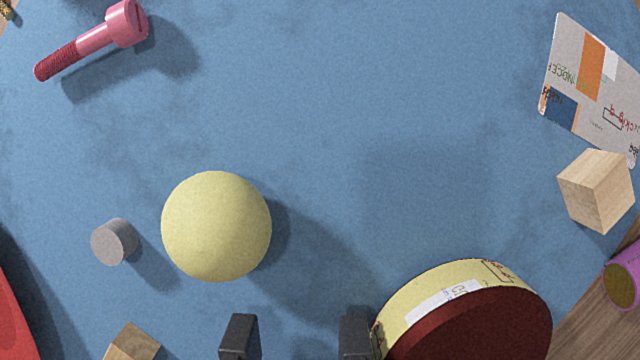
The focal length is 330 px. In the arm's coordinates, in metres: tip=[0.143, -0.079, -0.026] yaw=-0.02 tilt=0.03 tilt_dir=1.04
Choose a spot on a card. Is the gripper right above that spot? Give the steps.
Card: pixel (592, 91)
Where the gripper would land: (300, 317)
Gap right in the picture ~ 0.145 m
Gap up in the picture ~ 0.108 m
Picture right, in the arm's axes = (cos(yaw), sin(yaw)) = (cos(-0.02), sin(-0.02)) = (1.000, -0.020)
Picture up, in the arm's axes = (-sin(yaw), cos(yaw)) = (0.020, 1.000)
Move = gap right * picture right + gap up * picture up = 0.145 * (1.000, -0.020) + 0.108 * (0.020, 1.000) = (0.147, 0.105) m
Target = tip + move = (0.143, -0.079) + (0.147, 0.105) = (0.290, 0.026) m
Distance to move = sqrt(0.147**2 + 0.105**2) = 0.181 m
Lined up (within 0.02 m)? 0.181 >= 0.02, so no
